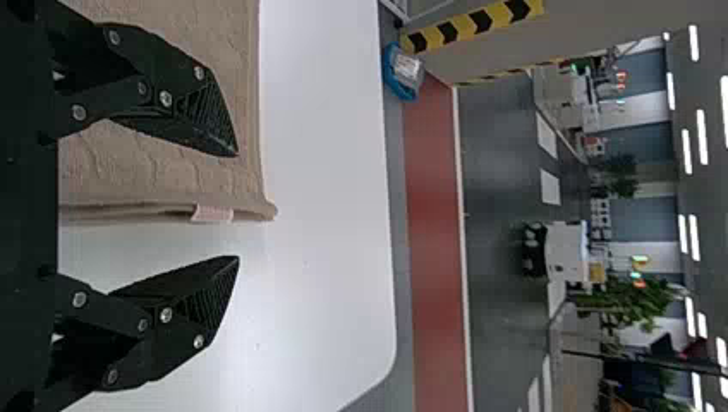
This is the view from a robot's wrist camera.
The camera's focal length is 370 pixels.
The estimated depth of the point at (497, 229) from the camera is 3.88 m.
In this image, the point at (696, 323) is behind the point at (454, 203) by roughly 7.54 m.
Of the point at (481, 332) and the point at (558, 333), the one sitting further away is the point at (558, 333).
